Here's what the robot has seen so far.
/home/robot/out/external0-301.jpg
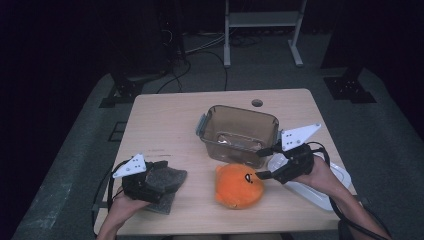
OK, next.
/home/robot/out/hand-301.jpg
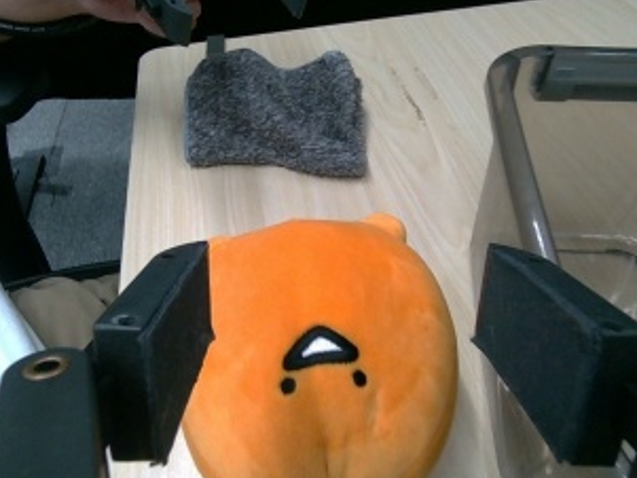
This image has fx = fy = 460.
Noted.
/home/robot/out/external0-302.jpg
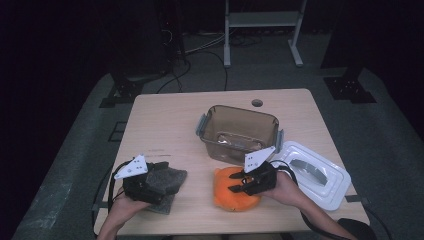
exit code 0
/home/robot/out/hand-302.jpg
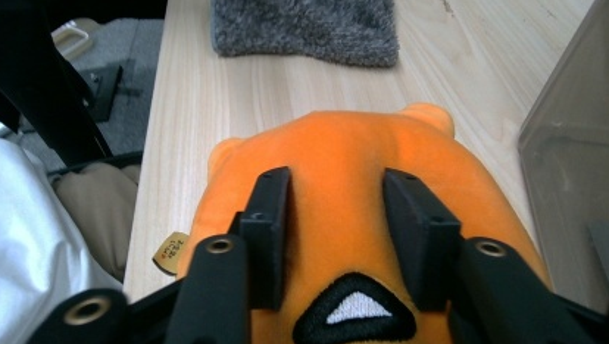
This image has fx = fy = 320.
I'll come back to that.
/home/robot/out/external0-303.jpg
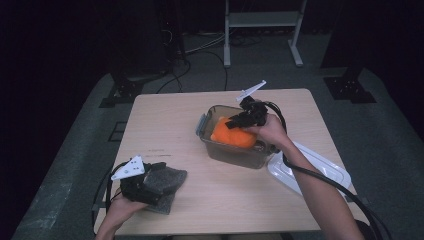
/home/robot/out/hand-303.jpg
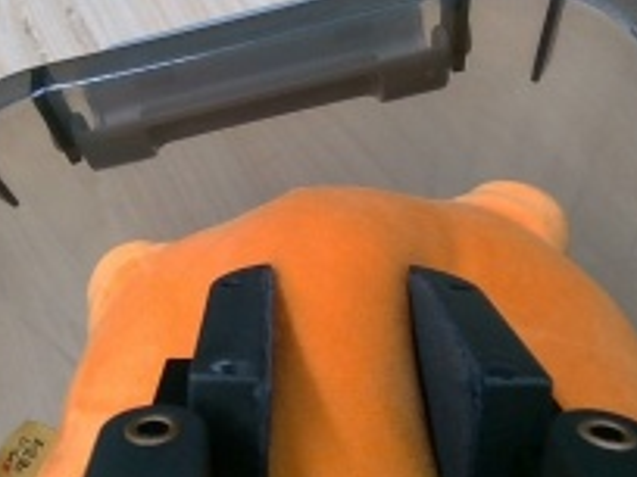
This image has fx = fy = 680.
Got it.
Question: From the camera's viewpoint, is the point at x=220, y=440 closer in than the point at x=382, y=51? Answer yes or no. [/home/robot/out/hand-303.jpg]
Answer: Yes

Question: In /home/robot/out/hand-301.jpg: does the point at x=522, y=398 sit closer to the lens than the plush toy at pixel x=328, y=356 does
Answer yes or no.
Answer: Yes

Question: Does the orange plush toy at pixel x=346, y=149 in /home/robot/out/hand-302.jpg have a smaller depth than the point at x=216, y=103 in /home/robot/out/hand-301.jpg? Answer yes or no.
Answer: Yes

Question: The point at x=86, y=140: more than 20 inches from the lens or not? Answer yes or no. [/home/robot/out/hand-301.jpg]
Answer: Yes

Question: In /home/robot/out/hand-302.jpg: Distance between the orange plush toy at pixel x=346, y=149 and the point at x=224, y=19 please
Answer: Approx. 7.7 inches

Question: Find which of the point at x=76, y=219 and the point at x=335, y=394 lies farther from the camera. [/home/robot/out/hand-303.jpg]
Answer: The point at x=76, y=219

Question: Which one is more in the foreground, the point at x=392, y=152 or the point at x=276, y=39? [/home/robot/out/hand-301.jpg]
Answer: The point at x=392, y=152

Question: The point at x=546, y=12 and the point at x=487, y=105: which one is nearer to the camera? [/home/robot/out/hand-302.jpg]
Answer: The point at x=487, y=105

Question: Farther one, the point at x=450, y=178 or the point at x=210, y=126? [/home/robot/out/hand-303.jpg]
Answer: The point at x=450, y=178

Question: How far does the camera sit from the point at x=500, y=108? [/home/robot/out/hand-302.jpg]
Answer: Approx. 8.8 inches

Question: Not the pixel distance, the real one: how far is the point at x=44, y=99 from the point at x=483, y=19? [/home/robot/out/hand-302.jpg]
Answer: Approx. 17.7 inches

